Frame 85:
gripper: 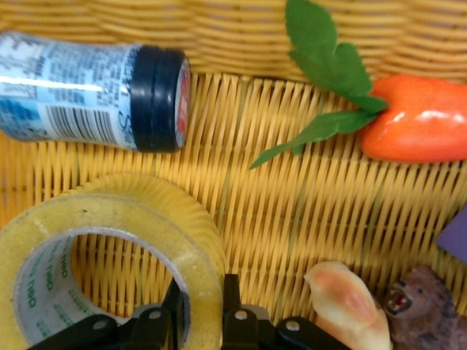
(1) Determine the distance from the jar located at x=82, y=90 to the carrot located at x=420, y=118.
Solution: Roughly 5.8 inches
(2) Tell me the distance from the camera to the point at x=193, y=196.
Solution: Roughly 7.1 inches
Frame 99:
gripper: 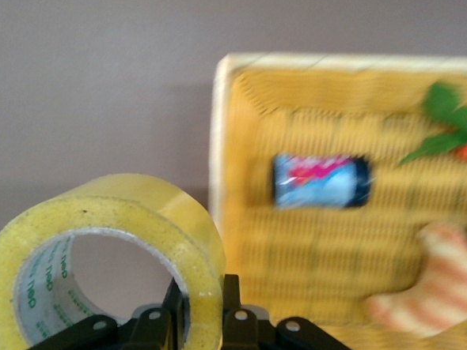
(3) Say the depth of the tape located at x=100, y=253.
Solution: Roughly 12.4 inches
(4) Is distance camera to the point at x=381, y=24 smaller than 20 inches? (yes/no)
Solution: Yes
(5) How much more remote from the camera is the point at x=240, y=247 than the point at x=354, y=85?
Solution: Roughly 2.1 inches
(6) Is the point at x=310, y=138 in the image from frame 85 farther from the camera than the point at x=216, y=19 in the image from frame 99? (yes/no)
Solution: No
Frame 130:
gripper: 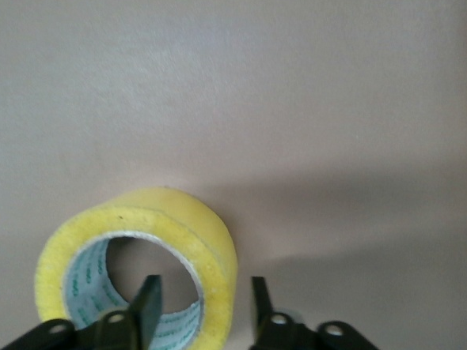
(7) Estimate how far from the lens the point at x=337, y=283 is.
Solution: Roughly 8.0 inches
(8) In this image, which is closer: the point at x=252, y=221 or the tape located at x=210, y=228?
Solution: The tape located at x=210, y=228
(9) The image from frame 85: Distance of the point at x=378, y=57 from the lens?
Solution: Roughly 5.6 inches
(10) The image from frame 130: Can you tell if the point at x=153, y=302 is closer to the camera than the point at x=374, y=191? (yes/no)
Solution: Yes
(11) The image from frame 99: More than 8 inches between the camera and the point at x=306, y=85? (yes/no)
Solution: Yes
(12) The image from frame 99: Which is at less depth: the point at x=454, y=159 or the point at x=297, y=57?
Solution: The point at x=297, y=57
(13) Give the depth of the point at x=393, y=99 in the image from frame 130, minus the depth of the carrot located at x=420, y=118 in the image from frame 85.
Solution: 1.9 inches
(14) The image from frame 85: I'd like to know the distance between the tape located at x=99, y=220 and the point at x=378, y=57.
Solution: Roughly 5.5 inches
